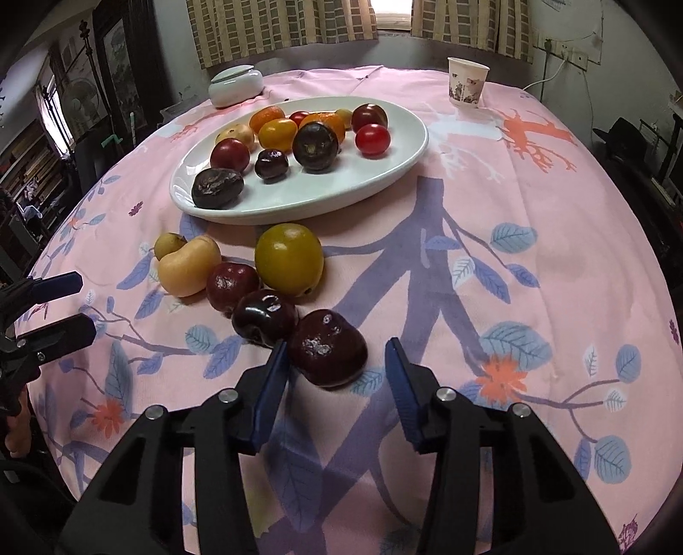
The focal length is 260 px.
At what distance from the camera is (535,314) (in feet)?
0.39

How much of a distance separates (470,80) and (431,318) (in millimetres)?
402

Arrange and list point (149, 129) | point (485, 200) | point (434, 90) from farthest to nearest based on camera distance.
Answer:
point (149, 129) > point (434, 90) > point (485, 200)

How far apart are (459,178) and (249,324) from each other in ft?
0.67

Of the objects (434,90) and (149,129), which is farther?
(149,129)

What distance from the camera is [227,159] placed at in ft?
0.70

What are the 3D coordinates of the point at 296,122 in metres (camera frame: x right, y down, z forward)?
(-0.047, -0.174, 0.253)

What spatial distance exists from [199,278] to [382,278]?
0.360 feet

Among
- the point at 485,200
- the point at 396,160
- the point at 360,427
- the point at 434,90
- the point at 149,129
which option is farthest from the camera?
the point at 149,129

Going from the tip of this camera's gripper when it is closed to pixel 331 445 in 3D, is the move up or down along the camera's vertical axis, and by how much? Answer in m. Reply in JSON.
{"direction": "down", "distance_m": 0.038}

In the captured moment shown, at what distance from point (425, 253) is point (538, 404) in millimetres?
111

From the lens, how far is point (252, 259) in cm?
17.4

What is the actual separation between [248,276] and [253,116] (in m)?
0.24

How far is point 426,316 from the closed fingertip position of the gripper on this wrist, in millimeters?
49

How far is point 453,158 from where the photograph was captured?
22.2 centimetres

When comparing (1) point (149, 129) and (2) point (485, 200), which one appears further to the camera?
(1) point (149, 129)

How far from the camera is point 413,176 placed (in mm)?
209

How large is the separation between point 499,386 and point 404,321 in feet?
0.20

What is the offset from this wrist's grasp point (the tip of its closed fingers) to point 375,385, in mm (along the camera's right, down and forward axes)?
(17, 14, -13)

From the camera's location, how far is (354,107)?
0.919 feet

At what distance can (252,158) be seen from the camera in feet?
0.84

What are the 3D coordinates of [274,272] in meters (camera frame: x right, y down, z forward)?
(-0.033, -0.004, 0.134)

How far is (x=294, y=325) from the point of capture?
0.13m

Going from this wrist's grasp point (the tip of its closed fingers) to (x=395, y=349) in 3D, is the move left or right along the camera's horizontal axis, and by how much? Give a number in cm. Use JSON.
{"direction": "right", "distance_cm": 2.3}

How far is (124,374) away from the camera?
123mm

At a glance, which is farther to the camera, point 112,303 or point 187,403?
point 112,303

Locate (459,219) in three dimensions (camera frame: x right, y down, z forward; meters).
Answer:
(0.088, -0.043, 0.174)
